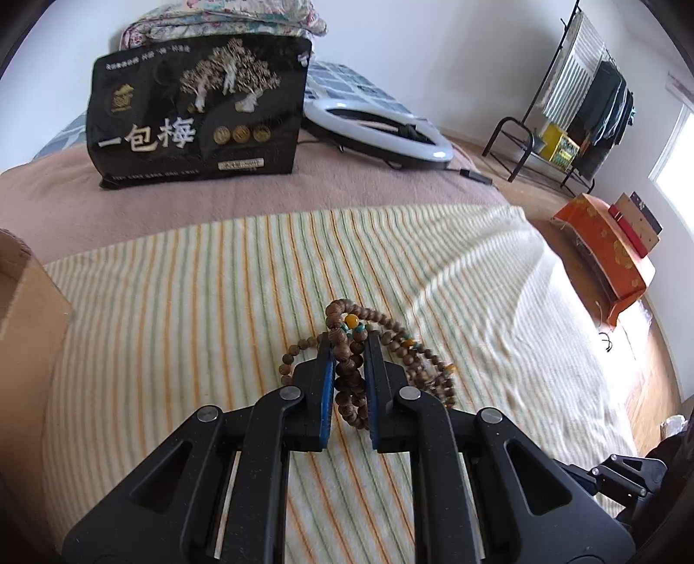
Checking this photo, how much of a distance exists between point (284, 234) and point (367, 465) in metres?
0.174

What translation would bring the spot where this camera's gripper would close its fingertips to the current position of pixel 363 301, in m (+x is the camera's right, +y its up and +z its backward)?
(0.011, 0.015, -0.054)

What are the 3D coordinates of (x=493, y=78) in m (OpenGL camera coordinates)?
(1.015, 1.367, -1.290)

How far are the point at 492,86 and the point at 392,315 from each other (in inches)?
80.77

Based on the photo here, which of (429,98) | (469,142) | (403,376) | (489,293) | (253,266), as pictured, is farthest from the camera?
(469,142)

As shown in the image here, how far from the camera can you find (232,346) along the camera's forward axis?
0.469 ft

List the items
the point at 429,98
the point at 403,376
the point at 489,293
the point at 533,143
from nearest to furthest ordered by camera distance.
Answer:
the point at 403,376 < the point at 489,293 < the point at 533,143 < the point at 429,98

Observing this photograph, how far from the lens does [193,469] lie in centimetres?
4.3

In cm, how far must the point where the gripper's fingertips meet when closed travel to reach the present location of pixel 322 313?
4.6

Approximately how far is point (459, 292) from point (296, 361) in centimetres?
14.6

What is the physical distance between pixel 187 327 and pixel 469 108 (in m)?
2.055

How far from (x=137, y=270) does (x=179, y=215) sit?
0.218 feet

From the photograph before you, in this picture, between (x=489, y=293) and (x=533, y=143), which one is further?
(x=533, y=143)

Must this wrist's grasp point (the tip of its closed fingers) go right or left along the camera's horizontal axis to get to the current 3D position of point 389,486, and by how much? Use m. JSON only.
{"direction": "right", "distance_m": 0.023}

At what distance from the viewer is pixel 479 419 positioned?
0.064 meters

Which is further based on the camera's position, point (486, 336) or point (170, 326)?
point (486, 336)

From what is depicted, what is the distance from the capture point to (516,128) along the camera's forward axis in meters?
1.426

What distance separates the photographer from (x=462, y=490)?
0.040 metres

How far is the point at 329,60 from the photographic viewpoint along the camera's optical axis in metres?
1.109

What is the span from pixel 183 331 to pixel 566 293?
41.1 centimetres

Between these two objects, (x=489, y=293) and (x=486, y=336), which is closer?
(x=486, y=336)

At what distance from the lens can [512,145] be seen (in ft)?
5.637

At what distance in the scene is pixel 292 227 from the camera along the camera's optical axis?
0.213m

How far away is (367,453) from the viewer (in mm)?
123

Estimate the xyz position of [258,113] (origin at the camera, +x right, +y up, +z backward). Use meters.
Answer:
(-0.084, 0.151, -0.208)

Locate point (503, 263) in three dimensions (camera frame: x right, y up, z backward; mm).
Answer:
(169, 10, -257)

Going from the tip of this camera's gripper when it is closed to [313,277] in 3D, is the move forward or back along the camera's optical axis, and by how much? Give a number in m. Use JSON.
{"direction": "forward", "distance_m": 0.057}
